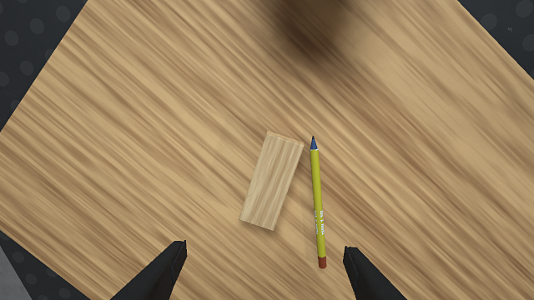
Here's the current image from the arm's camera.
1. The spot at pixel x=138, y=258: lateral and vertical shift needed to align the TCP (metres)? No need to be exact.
left: 0.13 m; down: 0.09 m
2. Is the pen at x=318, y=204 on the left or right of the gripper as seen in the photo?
right
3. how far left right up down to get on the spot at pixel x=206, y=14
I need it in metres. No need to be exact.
left: 0.05 m; up: 0.13 m
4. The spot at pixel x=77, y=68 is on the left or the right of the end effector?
left
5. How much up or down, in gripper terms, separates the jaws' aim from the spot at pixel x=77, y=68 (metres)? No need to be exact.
up: 0.09 m
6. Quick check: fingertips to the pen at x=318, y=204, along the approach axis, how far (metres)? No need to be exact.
~0.10 m
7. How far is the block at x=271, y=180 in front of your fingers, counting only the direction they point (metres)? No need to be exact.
~0.09 m
